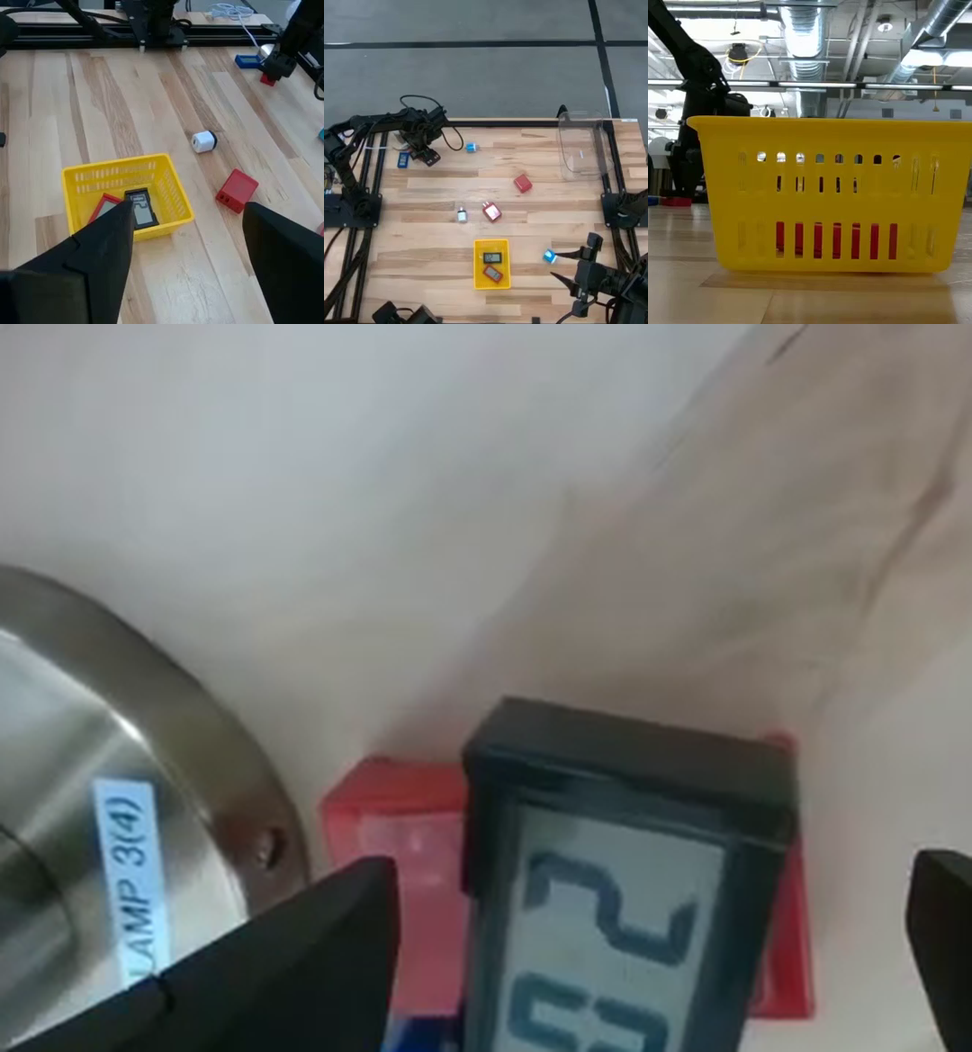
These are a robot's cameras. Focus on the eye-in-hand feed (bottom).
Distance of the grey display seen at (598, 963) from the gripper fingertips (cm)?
approximately 1.1 cm
